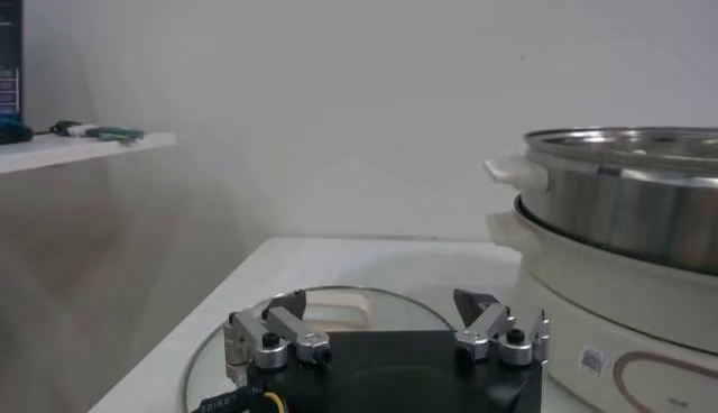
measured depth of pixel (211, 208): 73.5 cm.
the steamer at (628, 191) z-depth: 25.0 cm.
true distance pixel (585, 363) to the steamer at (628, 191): 14.8 cm.
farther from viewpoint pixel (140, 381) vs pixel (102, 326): Pixel (102, 326).
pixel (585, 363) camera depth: 30.1 cm.
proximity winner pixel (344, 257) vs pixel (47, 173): Pixel (344, 257).
